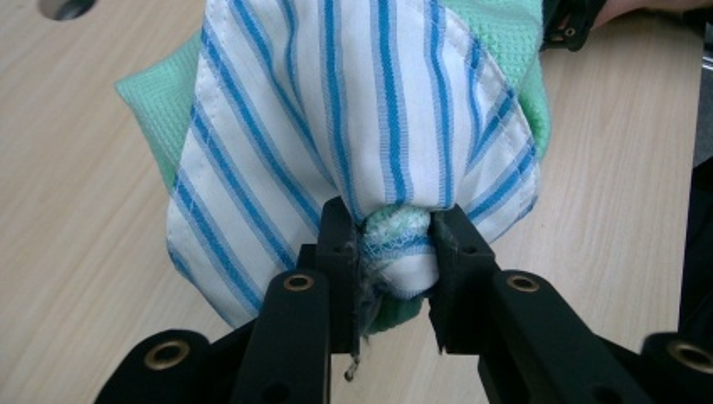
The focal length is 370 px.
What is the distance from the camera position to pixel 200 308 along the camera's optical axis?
225mm

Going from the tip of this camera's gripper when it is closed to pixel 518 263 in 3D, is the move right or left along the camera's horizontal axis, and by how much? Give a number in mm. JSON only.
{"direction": "right", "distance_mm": 97}

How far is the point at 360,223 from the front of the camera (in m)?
0.092

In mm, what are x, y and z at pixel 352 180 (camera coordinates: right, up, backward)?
(-1, 5, -87)

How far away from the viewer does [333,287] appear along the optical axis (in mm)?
78

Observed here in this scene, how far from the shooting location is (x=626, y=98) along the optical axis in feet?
0.930

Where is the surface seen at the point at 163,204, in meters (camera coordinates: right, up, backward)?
(-0.130, -0.002, -0.247)

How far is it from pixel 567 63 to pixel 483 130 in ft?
0.854

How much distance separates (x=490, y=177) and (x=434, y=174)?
2.4 centimetres

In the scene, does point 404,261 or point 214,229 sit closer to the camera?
point 404,261

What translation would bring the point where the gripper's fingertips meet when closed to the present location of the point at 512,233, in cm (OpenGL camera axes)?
(9.5, -1.5, -13.2)

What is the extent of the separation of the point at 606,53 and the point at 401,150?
0.313 meters

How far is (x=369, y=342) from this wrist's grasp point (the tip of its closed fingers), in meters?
0.132

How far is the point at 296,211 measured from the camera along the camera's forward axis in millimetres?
112

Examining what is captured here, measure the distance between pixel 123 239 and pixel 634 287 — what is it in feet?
1.100

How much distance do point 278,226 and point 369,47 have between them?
0.190 feet

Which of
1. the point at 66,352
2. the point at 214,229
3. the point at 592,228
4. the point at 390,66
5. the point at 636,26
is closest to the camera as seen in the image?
the point at 390,66

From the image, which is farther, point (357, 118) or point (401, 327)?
point (401, 327)

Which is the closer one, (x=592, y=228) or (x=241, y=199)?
(x=241, y=199)

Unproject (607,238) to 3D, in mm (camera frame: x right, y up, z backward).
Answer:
(171, -25, -245)

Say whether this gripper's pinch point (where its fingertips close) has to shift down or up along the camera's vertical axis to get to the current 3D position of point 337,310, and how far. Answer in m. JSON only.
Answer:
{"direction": "down", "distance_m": 0.017}

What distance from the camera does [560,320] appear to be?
60 mm

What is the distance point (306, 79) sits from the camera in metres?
0.087

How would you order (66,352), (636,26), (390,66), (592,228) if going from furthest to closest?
(636,26)
(592,228)
(66,352)
(390,66)

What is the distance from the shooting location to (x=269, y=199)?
0.362ft

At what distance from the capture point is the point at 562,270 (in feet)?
0.777

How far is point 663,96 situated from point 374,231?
12.65 inches
